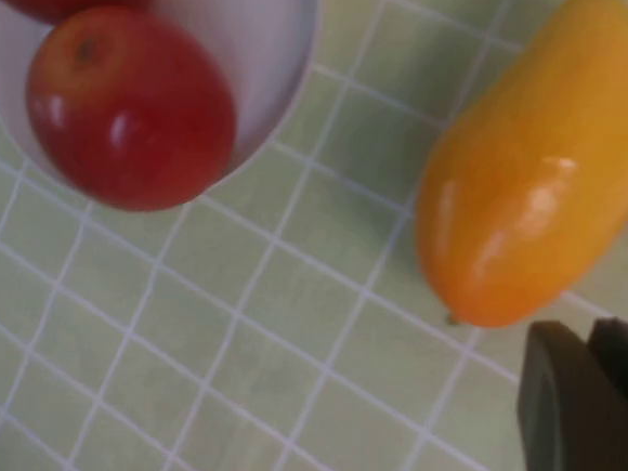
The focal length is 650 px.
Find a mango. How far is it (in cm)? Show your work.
Position in the image: (545, 162)
Endpoints: (477, 102), (620, 232)
Size in pixels = sqrt((620 - 477)**2 + (232 - 102)**2) = 193 px
Physical size ~ 6.3 cm
Distance = focal length * physical size / size in pixels = 650 * 6.3 / 193 = 21.2 cm
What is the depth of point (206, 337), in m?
0.325
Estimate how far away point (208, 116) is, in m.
0.265
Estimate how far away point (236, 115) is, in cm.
30.8
